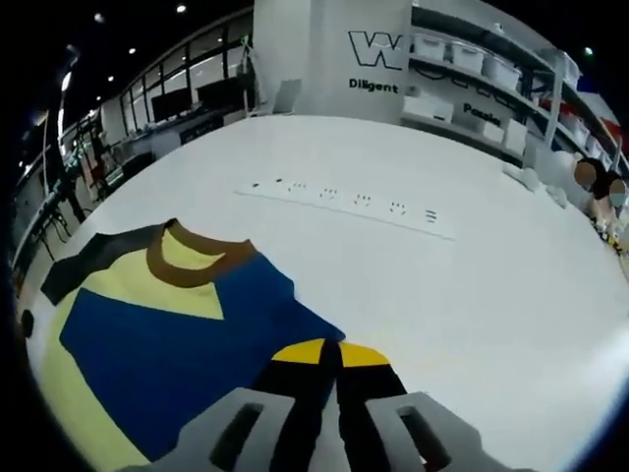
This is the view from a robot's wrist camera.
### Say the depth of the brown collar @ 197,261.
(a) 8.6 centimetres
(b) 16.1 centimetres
b

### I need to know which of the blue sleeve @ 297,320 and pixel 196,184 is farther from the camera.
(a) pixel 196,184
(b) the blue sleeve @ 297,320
a

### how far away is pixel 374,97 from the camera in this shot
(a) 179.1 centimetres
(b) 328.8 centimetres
a

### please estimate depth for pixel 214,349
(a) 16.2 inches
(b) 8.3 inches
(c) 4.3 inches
c

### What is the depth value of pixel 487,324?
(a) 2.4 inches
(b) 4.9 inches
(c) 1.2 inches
b

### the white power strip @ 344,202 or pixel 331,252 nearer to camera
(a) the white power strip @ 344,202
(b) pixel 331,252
b

